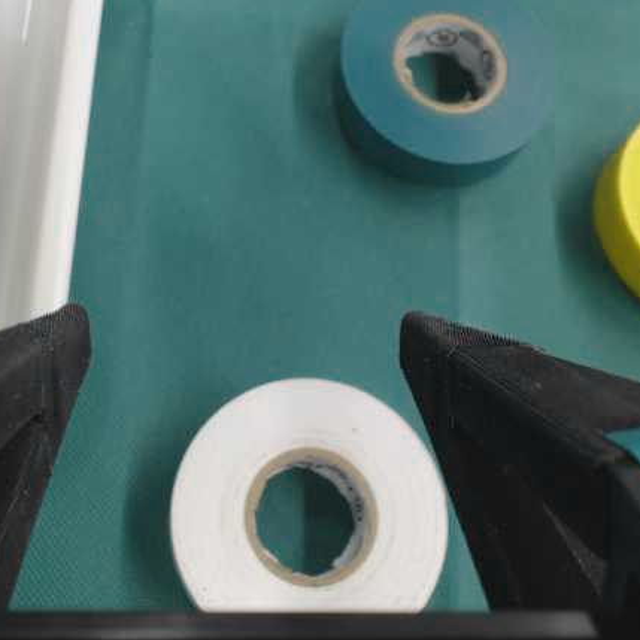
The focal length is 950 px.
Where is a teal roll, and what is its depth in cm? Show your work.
Position in the image: (421, 136)
Opposite edges: (341, 72), (552, 80)
Span in the image = √((552 - 341)² + (80 - 72)²) = 211 px
Physical span ≈ 7.1 cm
Distance from the camera = focal length · physical span / span in the image = 950 · 7.1 / 211 = 32.0 cm
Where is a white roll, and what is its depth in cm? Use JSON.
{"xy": [325, 427], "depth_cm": 26.4}
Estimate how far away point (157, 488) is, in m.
0.270
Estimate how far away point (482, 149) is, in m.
0.299
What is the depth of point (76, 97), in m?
0.254
